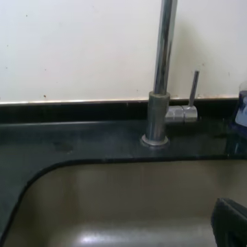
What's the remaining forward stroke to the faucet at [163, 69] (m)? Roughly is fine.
Around 0.29 m

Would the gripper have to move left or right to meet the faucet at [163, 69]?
Right

